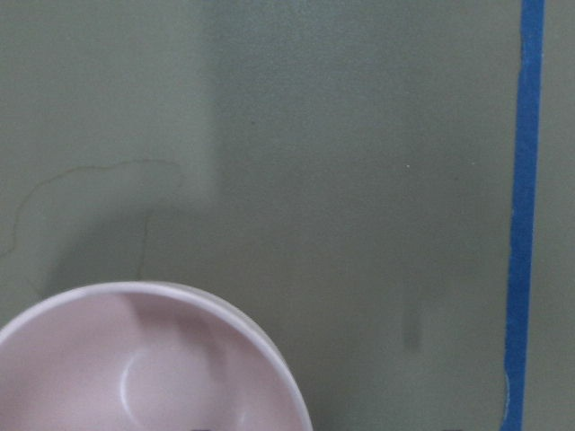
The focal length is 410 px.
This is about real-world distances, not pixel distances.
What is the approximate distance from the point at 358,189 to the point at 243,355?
0.087 metres

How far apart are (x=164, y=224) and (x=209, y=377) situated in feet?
0.231

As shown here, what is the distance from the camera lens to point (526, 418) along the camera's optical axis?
0.615 ft

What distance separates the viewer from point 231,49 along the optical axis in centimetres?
18.2

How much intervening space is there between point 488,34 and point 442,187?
0.225ft

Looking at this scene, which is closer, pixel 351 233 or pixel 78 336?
pixel 78 336

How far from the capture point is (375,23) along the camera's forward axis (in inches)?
7.07

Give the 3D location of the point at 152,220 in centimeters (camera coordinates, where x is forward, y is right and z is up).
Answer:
(18.7, -6.1, -0.3)

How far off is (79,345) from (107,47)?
127 millimetres

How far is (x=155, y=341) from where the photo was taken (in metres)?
0.178

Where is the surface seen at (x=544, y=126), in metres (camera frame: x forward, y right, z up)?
(0.180, 0.112, 0.038)

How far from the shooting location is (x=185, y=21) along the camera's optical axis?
181 mm

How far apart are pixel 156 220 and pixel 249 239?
43 mm

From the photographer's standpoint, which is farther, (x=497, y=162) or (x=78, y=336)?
(x=497, y=162)

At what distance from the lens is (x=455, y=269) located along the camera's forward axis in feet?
0.606

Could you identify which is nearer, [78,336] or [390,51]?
[78,336]

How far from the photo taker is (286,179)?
0.604 feet

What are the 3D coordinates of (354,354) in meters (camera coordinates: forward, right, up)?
(0.188, 0.030, -0.064)

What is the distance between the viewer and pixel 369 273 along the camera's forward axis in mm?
186

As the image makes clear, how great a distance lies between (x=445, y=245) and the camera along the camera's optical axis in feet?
0.604

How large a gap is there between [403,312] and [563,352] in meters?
0.074
